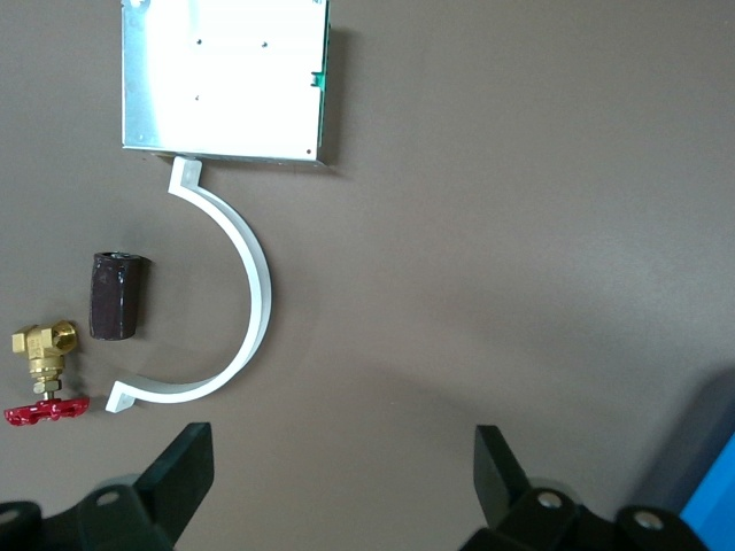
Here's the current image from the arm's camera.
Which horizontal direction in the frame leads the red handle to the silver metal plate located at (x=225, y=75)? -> right
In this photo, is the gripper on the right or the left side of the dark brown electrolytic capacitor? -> right
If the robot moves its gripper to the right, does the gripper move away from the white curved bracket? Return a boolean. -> true
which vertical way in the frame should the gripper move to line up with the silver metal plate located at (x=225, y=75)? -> up
